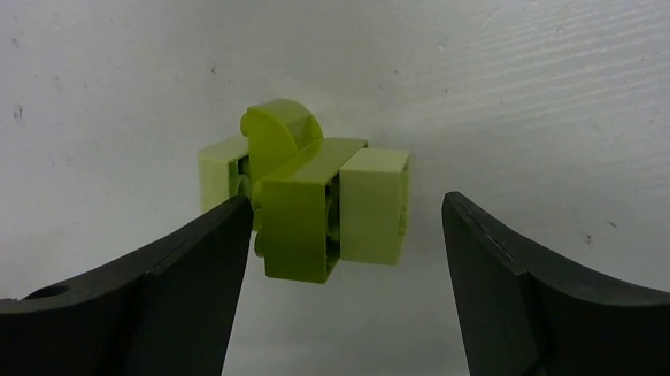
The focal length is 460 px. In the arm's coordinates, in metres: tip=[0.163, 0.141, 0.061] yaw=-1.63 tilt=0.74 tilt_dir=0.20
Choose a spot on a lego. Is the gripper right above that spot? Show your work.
Lego: at (374, 178)
Going straight down, the gripper lands at: (345, 203)
Error right in the picture ≈ 0.010 m
Error up in the picture ≈ 0.010 m
Picture right, in the arm's axes = (cos(yaw), sin(yaw)) = (cos(-1.63), sin(-1.63)) = (-0.059, -0.998)
Picture up, in the arm's axes = (-sin(yaw), cos(yaw)) = (0.998, -0.059)
Move = error right · picture right + error up · picture up = 0.010 · (-0.059, -0.998) + 0.010 · (0.998, -0.059) = (0.009, -0.011) m
New position = tip + move = (0.163, 0.141) + (0.009, -0.011) = (0.172, 0.130) m
Length of the move = √(0.009² + (-0.011)²) = 0.014 m
Lined up (within 0.02 m)? 0.014 < 0.02, so yes
